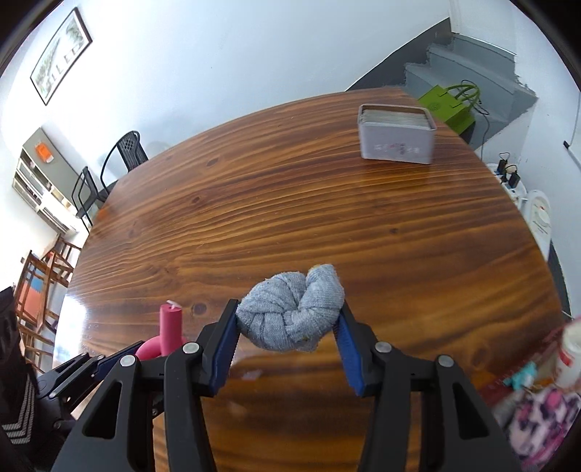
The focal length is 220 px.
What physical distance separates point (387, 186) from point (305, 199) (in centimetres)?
10.9

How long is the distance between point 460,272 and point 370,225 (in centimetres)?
11.4

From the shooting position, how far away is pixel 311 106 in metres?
0.45

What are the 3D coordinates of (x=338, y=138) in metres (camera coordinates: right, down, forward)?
(0.090, -0.187, 0.343)

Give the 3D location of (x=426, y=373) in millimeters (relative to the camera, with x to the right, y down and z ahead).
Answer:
(53, 48, 62)

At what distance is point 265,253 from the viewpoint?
0.25 meters

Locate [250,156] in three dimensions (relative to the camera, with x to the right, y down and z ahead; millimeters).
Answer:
(-65, -168, 383)

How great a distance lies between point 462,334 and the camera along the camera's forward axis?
0.466 feet

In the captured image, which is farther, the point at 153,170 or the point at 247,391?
the point at 153,170

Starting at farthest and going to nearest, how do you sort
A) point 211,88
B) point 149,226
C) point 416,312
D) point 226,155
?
point 211,88
point 226,155
point 149,226
point 416,312

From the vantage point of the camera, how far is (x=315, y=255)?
0.765 feet

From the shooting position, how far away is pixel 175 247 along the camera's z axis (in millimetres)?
309

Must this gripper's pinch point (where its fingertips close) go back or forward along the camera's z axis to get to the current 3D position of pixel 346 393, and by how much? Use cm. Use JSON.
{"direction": "forward", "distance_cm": 2.2}

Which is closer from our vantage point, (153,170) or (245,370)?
(245,370)

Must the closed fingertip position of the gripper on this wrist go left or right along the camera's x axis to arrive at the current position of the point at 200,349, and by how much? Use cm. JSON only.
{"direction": "left", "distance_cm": 3.4}

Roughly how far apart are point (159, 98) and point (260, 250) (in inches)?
79.10

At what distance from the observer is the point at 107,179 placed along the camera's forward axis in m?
2.03

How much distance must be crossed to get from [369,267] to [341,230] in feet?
0.18

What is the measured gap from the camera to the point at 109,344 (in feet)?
0.81

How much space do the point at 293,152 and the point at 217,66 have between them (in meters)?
1.56

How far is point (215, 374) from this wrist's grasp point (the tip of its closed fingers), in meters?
0.07

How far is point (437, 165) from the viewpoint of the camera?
0.25 metres

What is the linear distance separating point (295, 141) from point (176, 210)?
0.25 meters

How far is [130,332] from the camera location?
248 millimetres

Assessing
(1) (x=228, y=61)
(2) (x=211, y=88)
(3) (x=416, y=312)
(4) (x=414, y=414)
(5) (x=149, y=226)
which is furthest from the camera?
(2) (x=211, y=88)

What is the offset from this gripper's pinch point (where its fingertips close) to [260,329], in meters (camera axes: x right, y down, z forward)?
(-0.013, 0.002, -0.030)

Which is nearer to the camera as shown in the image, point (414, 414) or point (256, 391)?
point (414, 414)
